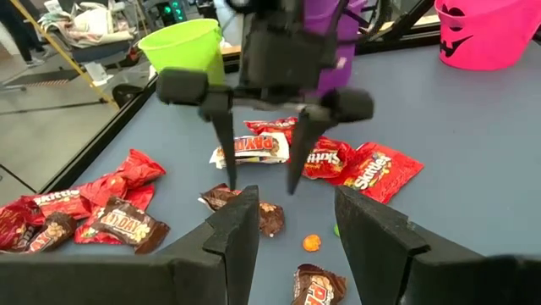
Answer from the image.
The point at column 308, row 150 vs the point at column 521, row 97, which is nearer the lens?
The point at column 308, row 150
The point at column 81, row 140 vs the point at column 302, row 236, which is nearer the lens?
The point at column 302, row 236
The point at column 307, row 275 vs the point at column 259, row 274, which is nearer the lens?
The point at column 307, row 275
